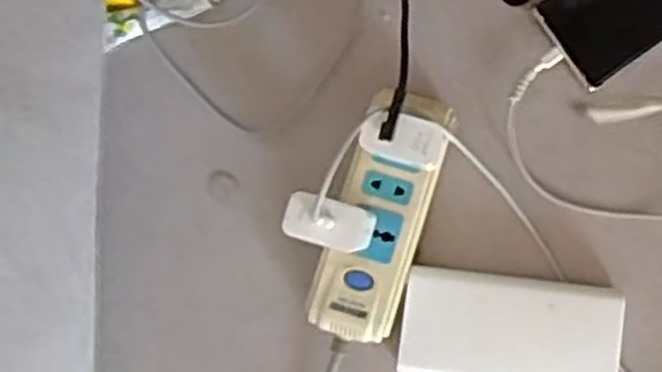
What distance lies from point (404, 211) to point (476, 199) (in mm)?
55

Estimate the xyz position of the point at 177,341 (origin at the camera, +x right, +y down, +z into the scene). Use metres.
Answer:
(-0.100, 0.105, 0.625)

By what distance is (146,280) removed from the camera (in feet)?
2.065

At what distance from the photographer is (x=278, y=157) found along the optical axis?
0.615m

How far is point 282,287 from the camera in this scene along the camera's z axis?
0.615 metres

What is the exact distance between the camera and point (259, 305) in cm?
61.8

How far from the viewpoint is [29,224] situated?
531mm

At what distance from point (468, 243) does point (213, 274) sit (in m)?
0.180

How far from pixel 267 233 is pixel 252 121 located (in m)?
0.080

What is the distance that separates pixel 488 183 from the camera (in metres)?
0.594

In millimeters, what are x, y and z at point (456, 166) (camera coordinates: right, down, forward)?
(90, -14, 591)

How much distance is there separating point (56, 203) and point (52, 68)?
0.082m

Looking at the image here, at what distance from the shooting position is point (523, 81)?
58.5 cm

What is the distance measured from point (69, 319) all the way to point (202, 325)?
9.4cm

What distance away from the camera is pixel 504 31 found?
59.9 centimetres

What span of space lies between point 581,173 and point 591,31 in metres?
0.232

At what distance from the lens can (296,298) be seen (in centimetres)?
61.2

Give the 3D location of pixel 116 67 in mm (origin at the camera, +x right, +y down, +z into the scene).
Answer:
(-151, -88, 642)
